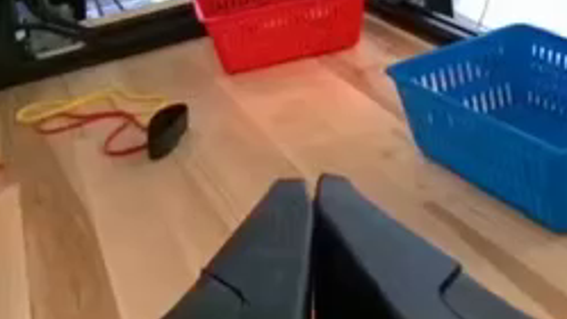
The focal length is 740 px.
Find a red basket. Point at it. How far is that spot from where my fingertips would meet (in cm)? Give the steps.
Where the fingertips would meet: at (318, 210), depth: about 10.9 cm
Red basket: at (281, 17), depth: about 64.5 cm
Forward = object depth - fingertip depth = 64.5 - 10.9 = 53.6 cm
Right of the fingertips: about 2.0 cm
Down from the fingertips: about -7.7 cm
Total distance = sqrt(forward^2 + right^2 + down^2) = sqrt(53.6^2 + 2.0^2 + (-7.7)^2) = 54.2 cm
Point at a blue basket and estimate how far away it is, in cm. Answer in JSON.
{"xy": [554, 117], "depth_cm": 47.8}
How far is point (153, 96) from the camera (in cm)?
64.5
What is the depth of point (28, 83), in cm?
73.3
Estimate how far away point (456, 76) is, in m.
0.482
